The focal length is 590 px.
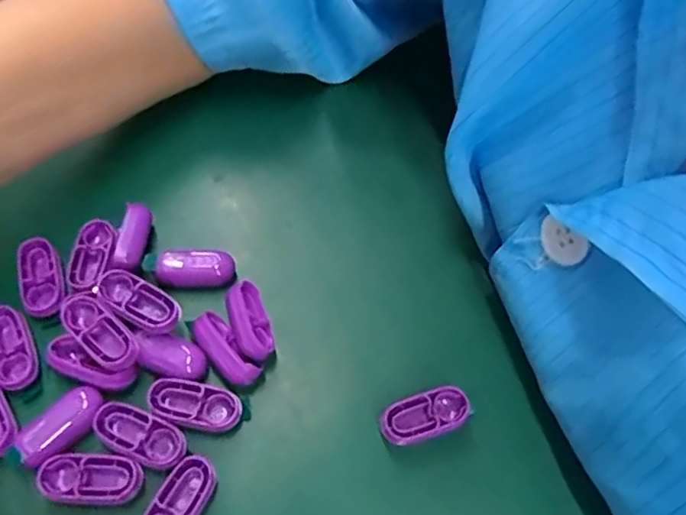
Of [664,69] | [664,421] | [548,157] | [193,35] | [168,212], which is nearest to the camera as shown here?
[664,421]

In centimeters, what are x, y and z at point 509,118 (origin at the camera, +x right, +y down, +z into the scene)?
(6.2, -5.2, 21.9)

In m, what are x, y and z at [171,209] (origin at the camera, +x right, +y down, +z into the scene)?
(-0.088, -0.024, 0.300)

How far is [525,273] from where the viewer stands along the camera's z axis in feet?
0.73

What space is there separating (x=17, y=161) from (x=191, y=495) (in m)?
0.14

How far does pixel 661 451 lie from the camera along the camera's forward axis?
162 mm

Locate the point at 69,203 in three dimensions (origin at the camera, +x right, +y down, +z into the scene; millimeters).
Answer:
(-130, -26, 280)

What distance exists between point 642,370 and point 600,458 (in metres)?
0.04

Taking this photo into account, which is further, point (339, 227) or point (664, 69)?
point (339, 227)

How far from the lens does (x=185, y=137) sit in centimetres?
30.1

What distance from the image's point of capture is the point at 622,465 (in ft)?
0.59

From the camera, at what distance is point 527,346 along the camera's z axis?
0.22m

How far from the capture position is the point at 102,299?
224mm

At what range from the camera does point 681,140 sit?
179 millimetres

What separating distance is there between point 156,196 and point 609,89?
211mm

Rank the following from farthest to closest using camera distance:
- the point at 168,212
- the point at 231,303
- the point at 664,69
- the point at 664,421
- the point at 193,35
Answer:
the point at 168,212 > the point at 193,35 > the point at 231,303 > the point at 664,69 > the point at 664,421

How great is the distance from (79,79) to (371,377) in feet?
0.62

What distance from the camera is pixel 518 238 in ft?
0.73

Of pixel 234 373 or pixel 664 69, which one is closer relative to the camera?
pixel 664 69

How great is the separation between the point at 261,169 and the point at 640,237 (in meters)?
0.20

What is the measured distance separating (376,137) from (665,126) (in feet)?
0.49

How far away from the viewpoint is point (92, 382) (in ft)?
0.72

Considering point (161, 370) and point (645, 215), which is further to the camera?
point (161, 370)
